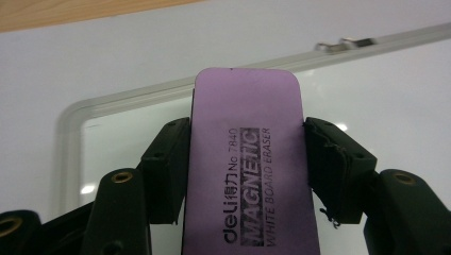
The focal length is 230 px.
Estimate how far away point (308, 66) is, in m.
0.19
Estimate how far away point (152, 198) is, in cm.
7.1
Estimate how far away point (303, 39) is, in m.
0.22
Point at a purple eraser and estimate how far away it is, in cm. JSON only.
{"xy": [249, 215], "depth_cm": 7.7}
